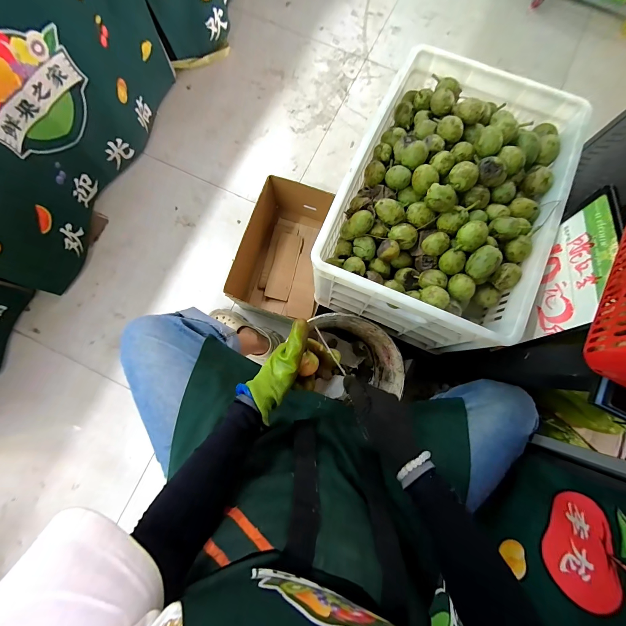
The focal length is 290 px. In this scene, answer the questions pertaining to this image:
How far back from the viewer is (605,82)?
133.5 cm

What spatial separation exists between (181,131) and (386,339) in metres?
1.129

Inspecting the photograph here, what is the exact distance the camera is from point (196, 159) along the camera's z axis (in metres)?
1.123

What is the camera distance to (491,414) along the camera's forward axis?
493 mm

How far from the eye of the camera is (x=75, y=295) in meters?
1.018

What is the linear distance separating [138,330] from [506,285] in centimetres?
66.7

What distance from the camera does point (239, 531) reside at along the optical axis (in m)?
0.326

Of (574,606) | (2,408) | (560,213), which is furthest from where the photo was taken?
(2,408)

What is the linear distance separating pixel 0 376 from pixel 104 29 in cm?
114.5

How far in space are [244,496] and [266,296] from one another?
2.335 ft

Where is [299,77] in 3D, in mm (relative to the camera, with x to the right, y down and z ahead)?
(-54, -971, 1200)

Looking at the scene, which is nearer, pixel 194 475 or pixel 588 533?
pixel 194 475

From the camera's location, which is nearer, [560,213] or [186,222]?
[560,213]

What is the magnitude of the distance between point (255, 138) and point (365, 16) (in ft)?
2.481

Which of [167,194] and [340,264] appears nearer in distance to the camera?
[340,264]

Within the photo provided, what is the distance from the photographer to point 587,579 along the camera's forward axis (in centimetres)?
40.6

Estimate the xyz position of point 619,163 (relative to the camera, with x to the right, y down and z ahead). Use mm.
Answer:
(539, -263, 512)

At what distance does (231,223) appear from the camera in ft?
3.535

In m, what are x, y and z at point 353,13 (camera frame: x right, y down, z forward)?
(0.177, -1.304, 1.268)

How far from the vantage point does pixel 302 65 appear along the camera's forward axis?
1214 mm

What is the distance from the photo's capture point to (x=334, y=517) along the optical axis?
1.142 ft

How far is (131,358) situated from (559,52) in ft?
6.160

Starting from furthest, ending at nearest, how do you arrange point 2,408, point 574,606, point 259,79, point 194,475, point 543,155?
1. point 259,79
2. point 2,408
3. point 543,155
4. point 574,606
5. point 194,475
